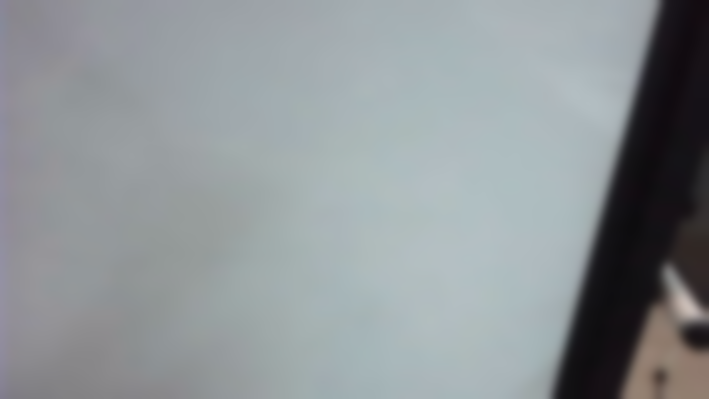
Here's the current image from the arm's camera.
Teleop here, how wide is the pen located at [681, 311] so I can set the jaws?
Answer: 1.6 cm wide.
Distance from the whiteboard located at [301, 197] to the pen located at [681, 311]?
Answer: I'd say 21.2 cm.
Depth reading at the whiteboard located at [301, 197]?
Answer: I'd say 32.9 cm.
